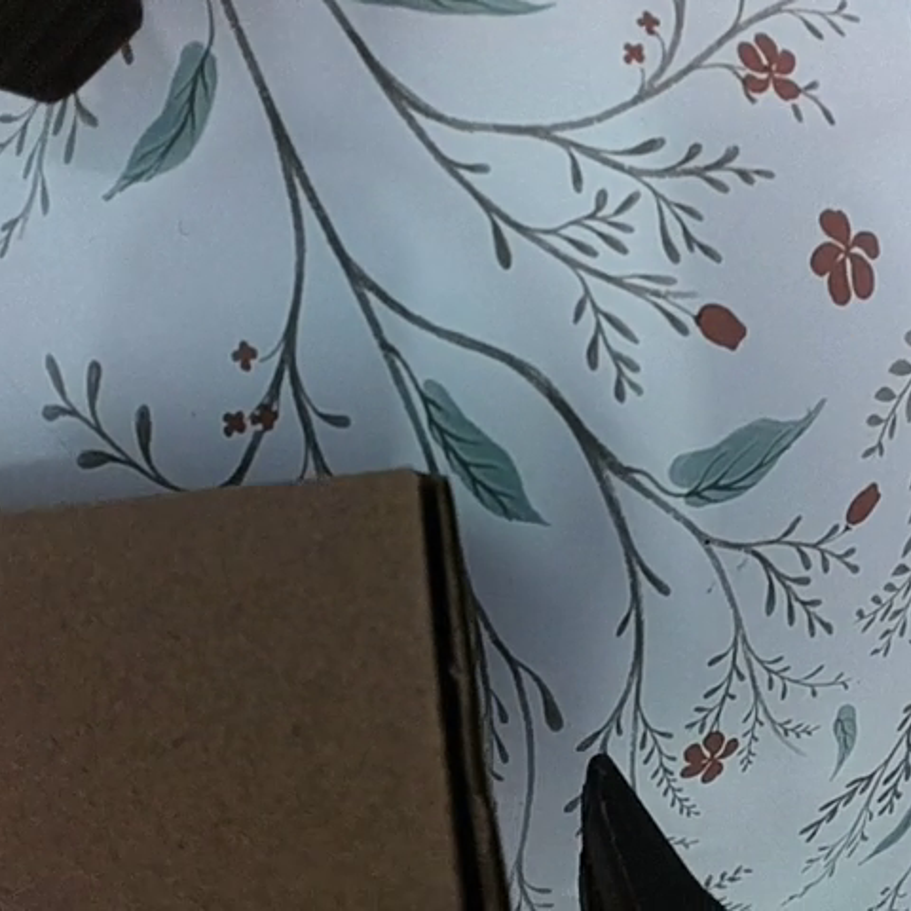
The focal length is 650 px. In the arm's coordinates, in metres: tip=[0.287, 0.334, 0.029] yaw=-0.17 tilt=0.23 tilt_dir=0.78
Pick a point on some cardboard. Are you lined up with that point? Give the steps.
Cardboard: pixel (192, 701)
Spot straight below the gripper: (481, 714)
Gap right in the picture: about -0.034 m
Gap up in the picture: about 0.034 m
Picture right, in the arm's axes = (cos(yaw), sin(yaw)) = (cos(-0.17), sin(-0.17)) = (0.986, -0.169)
Picture up, in the arm's axes = (-sin(yaw), cos(yaw)) = (0.169, 0.986)
Move = gap right * picture right + gap up * picture up = -0.034 * (0.986, -0.169) + 0.034 * (0.169, 0.986) = (-0.028, 0.039) m
Goal = tip + move = (0.287, 0.334) + (-0.028, 0.039) = (0.259, 0.373) m
Distance to move = sqrt((-0.028)^2 + 0.039^2) = 0.048 m
Lined up (within 0.02 m)? 0.048 >= 0.02, so no
